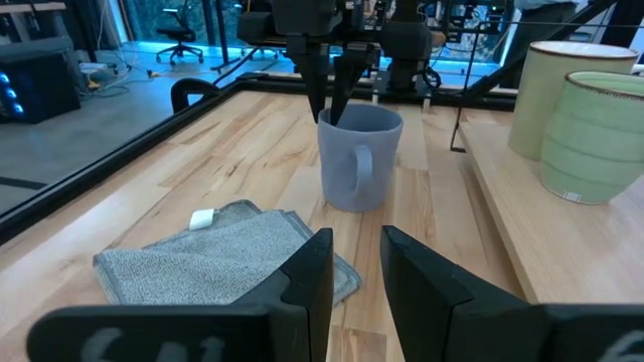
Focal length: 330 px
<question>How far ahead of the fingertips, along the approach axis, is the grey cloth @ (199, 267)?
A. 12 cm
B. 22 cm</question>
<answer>A</answer>
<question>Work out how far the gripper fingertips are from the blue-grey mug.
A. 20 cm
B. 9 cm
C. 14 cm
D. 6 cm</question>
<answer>A</answer>
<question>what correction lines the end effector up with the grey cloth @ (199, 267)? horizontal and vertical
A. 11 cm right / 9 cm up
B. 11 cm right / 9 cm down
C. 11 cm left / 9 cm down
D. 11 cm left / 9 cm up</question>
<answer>C</answer>
